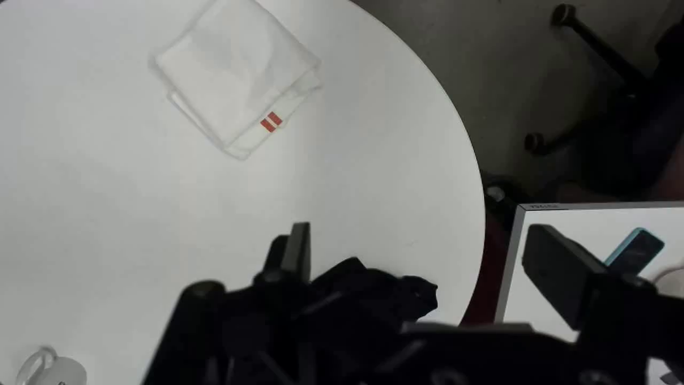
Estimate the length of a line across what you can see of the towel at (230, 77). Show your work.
Physical span: about 18.3 cm
Edge pixels: (190, 118), (283, 25)
Apparent span = sqrt((283 - 190)^2 + (118 - 25)^2) = 132 px
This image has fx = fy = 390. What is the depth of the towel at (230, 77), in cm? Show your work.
Depth = focal length * physical span / apparent span = 390 * 18.3 / 132 = 54.1 cm
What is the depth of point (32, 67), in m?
0.51
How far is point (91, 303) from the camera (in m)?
0.65
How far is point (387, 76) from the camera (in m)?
0.56
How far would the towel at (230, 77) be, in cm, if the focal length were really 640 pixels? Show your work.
Depth = focal length * physical span / apparent span = 640 * 18.3 / 132 = 88.7 cm
